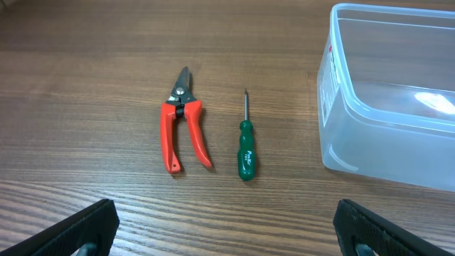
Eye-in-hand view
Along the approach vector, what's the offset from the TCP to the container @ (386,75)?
248 mm
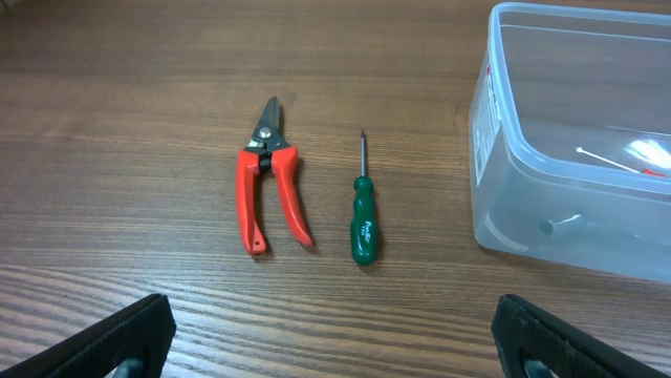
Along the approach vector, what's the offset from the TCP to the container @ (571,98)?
242 mm
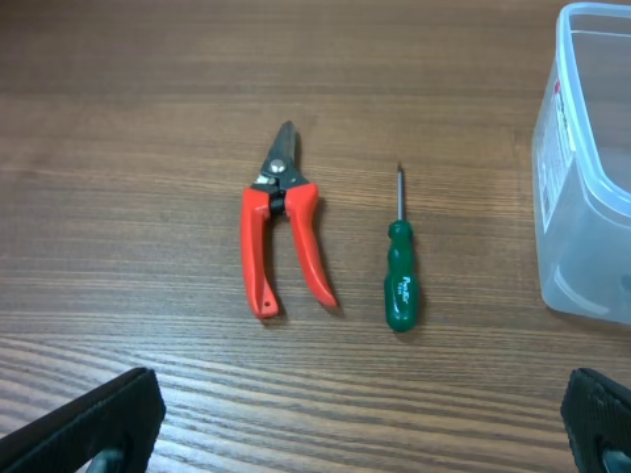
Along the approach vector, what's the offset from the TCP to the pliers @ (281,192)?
199 mm
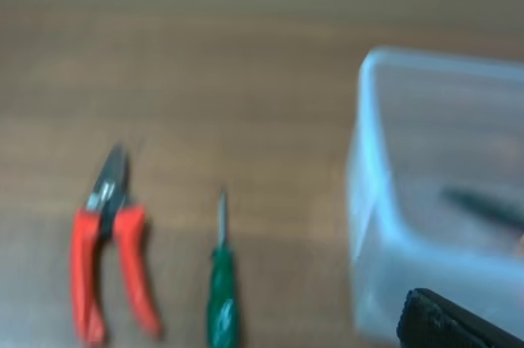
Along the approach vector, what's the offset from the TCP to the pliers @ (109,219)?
183 mm
